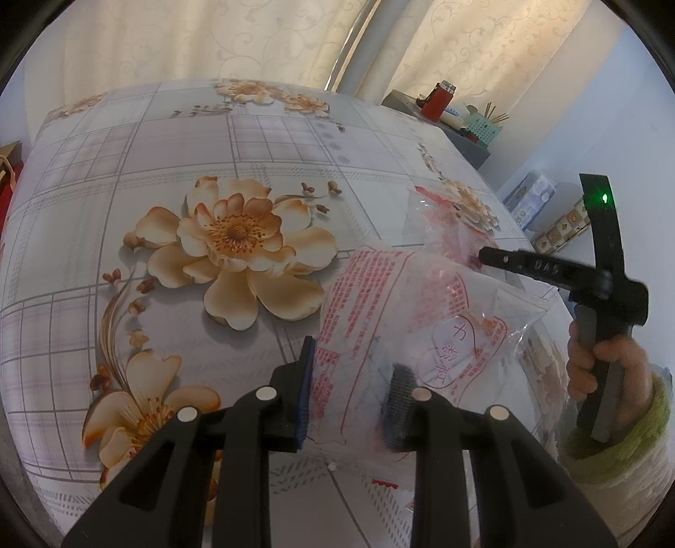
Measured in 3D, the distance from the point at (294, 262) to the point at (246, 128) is 0.17m.
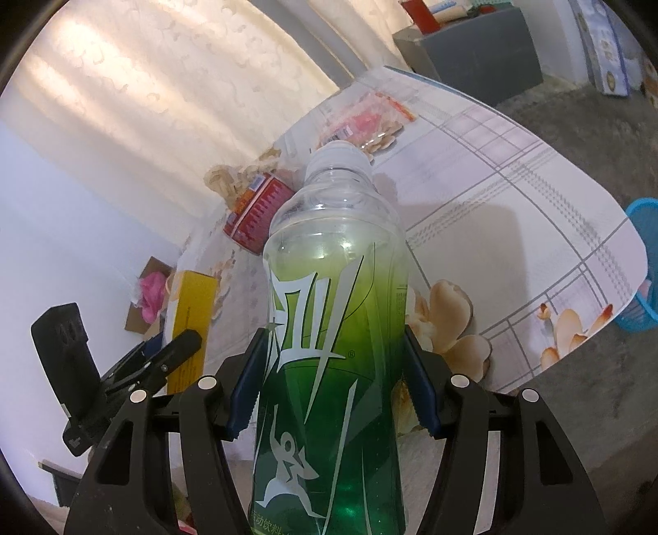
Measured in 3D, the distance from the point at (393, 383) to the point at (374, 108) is 0.35m.
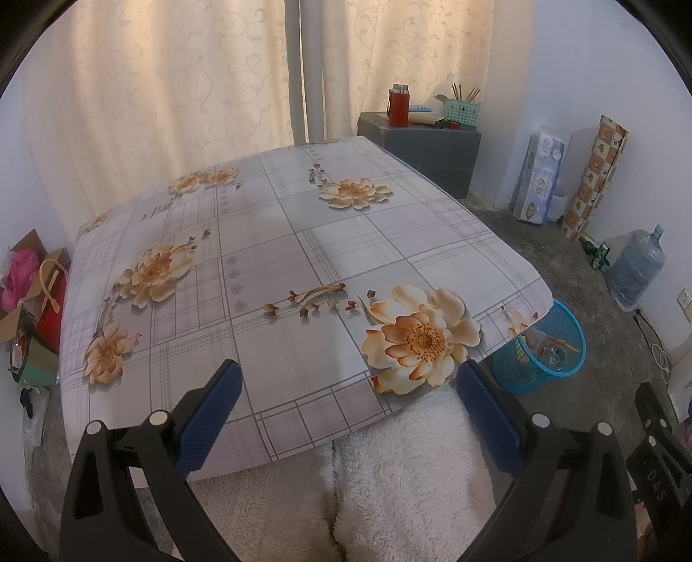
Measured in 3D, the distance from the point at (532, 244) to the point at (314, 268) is 1.24m.
